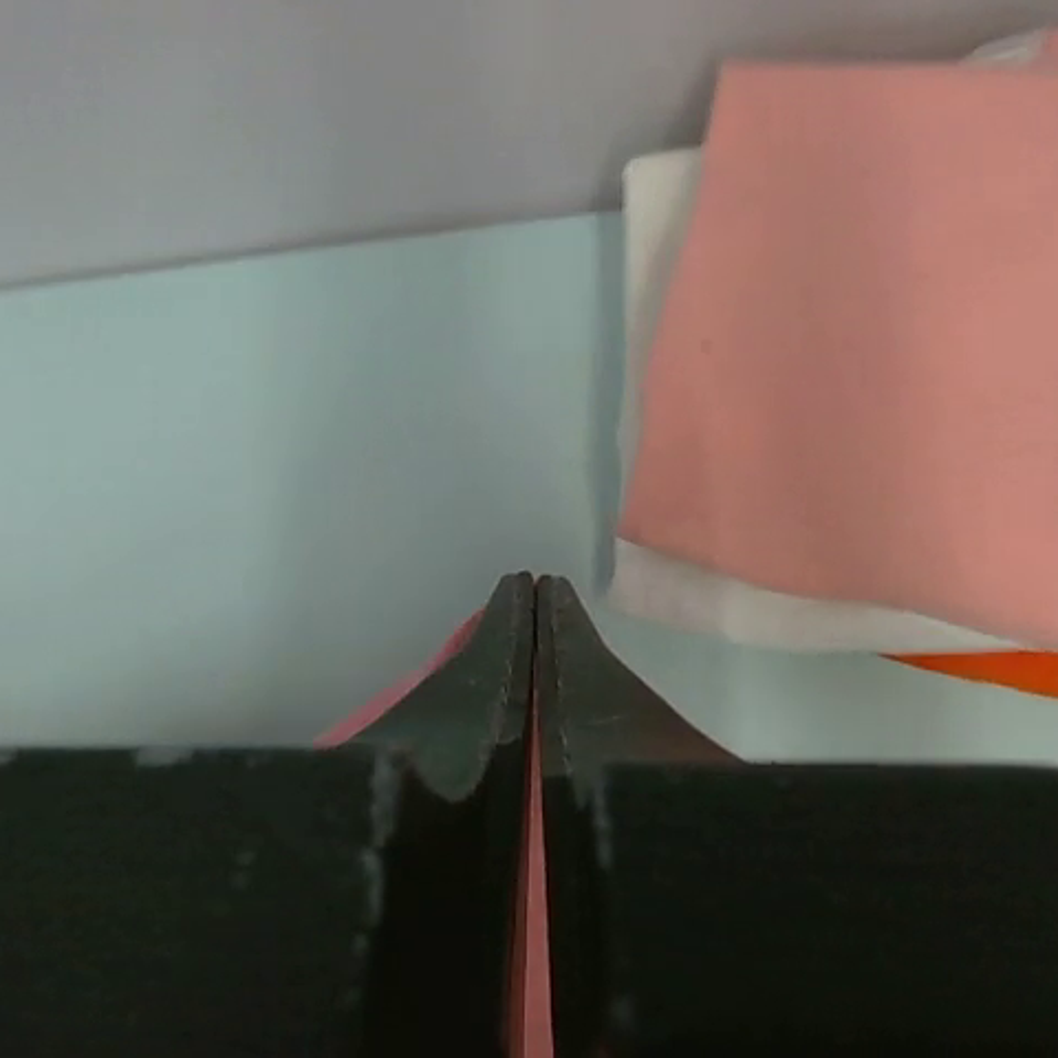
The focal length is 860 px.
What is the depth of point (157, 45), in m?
0.295
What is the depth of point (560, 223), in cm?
46.5
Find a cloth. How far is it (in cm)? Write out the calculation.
Location: (1017, 486)
Opposite edges: (919, 611), (1012, 72)
Size in pixels = √((1012 - 919)² + (611 - 72)²) = 547 px
True size ≈ 22.3 cm
Distance = focal length × true size / size in pixels = 860 × 22.3 / 547 = 35.1 cm
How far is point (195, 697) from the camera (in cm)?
46.3
